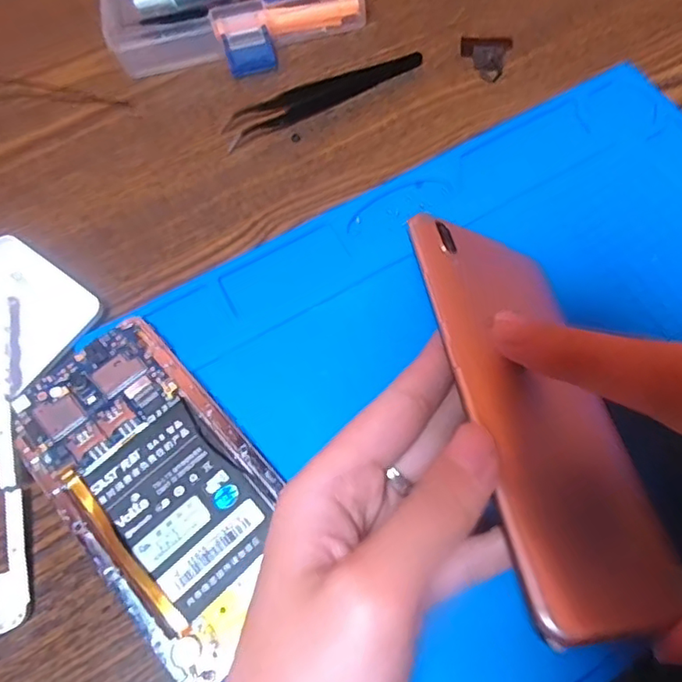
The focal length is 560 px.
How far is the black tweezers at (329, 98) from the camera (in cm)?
30.7
